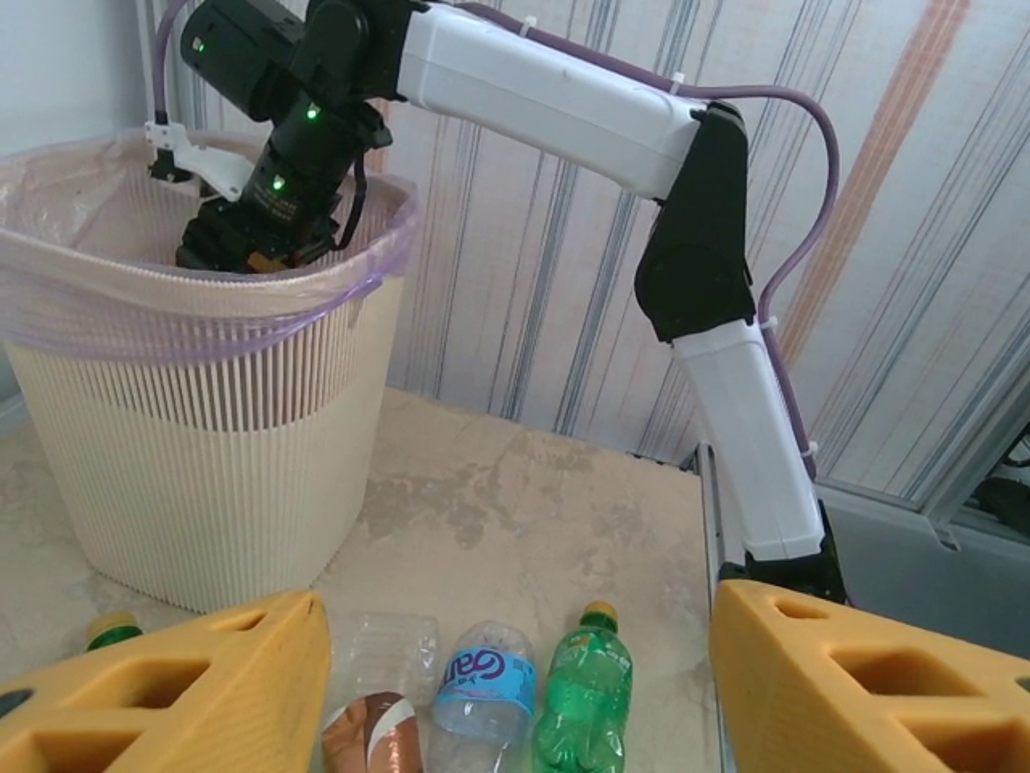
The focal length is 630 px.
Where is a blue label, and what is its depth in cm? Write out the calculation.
Pixel: (480, 675)
Edges: (445, 672), (534, 686)
Apparent size = sqrt((534 - 445)**2 + (686 - 672)**2) = 90 px
Real size ~ 6.4 cm
Depth = focal length * real size / apparent size = 630 * 6.4 / 90 = 44.8 cm
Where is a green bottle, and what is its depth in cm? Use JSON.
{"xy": [576, 736], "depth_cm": 41.2}
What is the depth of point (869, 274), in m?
0.677
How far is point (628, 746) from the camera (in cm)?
46.4
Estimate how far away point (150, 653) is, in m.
0.072
